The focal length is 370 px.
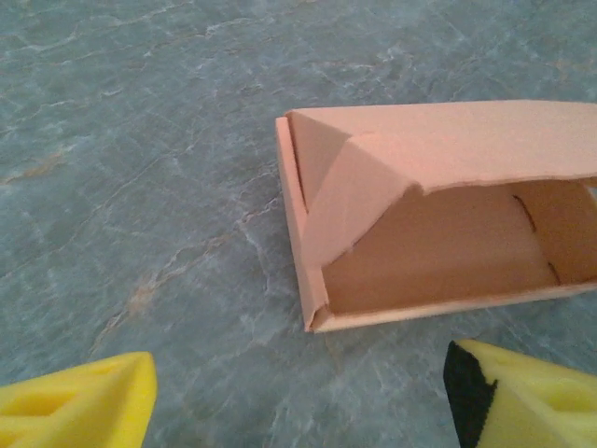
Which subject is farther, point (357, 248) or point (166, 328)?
point (357, 248)

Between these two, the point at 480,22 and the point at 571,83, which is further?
the point at 480,22

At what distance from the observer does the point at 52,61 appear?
0.802 ft

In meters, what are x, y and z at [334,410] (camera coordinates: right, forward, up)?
(0.018, 0.163, -0.083)

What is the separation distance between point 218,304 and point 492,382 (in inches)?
5.21

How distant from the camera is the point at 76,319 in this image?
0.169m

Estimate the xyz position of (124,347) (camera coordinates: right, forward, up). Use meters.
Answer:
(-0.077, 0.166, -0.056)

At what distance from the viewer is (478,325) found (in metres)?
0.189

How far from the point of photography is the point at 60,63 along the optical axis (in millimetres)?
244

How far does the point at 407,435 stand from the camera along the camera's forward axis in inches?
6.34

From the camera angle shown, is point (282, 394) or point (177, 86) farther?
point (177, 86)

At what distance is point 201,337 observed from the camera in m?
0.172

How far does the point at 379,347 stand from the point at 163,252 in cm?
11.8

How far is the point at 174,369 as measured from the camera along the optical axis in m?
0.164

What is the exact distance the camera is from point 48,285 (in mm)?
175

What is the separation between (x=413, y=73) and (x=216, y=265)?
208 mm

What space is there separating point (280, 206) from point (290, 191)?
0.041 m

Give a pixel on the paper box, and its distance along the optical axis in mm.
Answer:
(438,224), 212 mm
